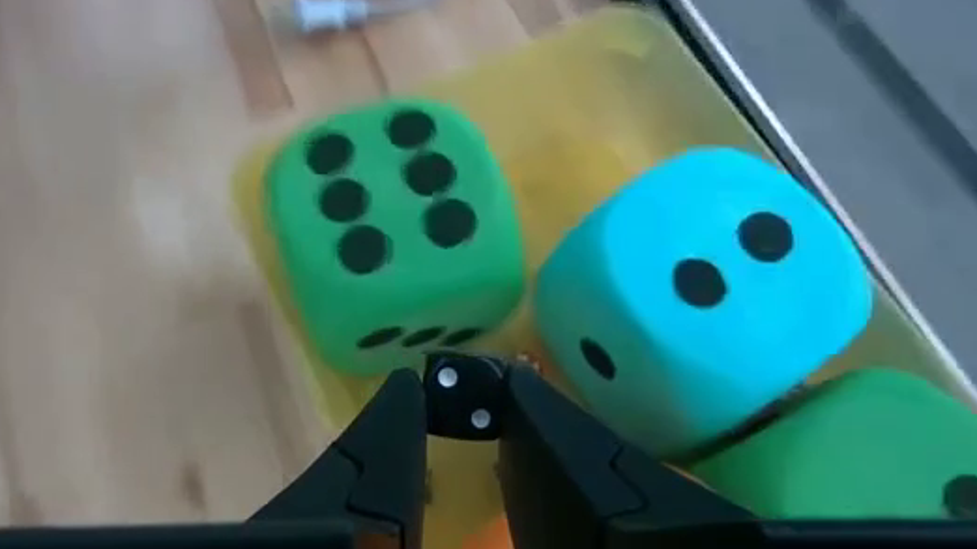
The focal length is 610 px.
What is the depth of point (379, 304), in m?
0.188
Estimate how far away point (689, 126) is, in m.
0.276
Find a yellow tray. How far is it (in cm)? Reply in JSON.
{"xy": [642, 49], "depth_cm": 25.9}
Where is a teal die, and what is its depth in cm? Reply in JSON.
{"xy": [699, 298], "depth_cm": 18.2}
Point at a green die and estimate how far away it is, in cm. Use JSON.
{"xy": [392, 231], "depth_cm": 19.2}
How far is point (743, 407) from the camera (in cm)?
17.6
